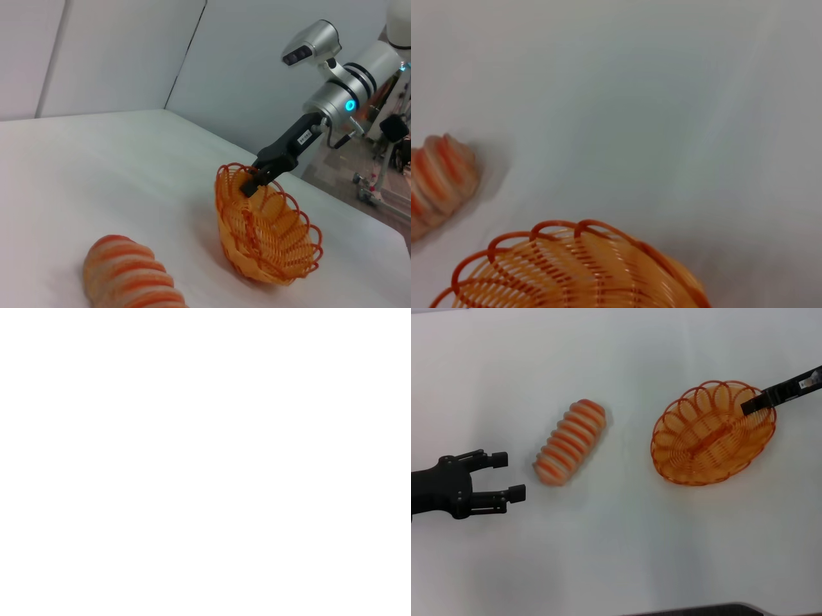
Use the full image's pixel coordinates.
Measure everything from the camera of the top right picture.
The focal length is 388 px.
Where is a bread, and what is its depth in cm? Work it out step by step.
Location: (440, 176)
Edge pixels: (445, 134), (445, 221)
Span in pixels = 221 - 134 = 87 px
Actual span ≈ 6.8 cm
Depth = focal length · actual span / span in pixels = 388 · 6.8 / 87 = 30.3 cm
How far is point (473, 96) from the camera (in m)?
0.367
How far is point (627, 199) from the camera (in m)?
0.266
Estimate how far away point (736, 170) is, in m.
0.248
